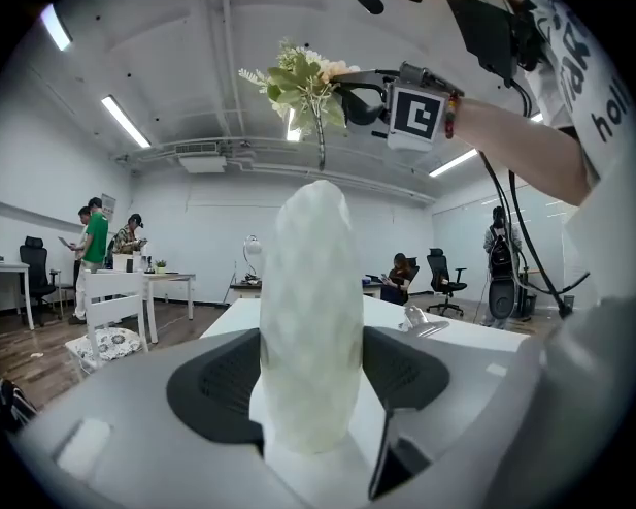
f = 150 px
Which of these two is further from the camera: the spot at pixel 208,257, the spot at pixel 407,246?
The spot at pixel 407,246.
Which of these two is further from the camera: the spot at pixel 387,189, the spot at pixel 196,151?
The spot at pixel 387,189.
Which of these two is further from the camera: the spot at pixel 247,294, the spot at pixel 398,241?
The spot at pixel 398,241.
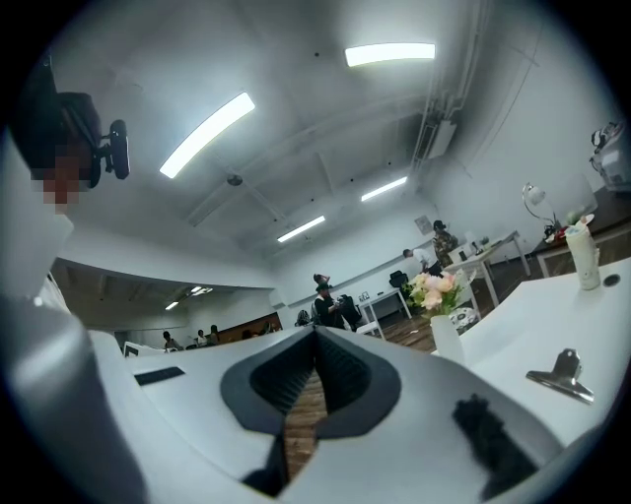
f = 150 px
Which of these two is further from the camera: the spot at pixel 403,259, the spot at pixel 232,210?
The spot at pixel 403,259.
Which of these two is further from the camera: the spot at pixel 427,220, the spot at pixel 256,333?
The spot at pixel 256,333.
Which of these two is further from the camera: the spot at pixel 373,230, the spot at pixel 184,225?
The spot at pixel 373,230.
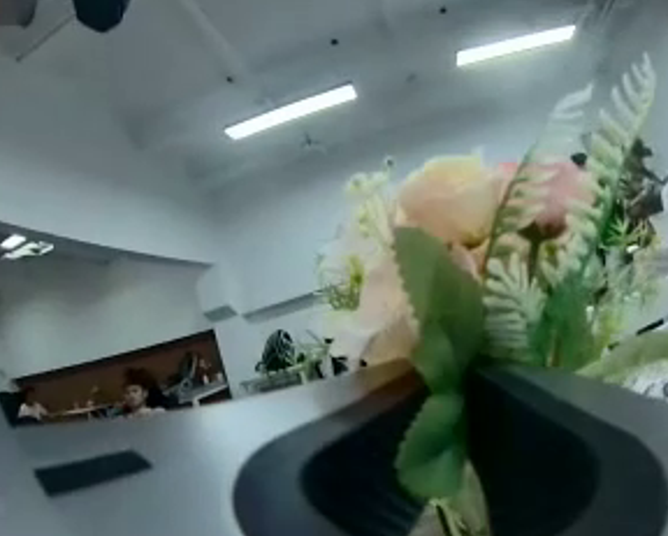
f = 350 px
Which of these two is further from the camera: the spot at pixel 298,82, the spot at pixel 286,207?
The spot at pixel 286,207.
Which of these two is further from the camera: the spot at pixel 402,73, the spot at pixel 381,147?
The spot at pixel 381,147.
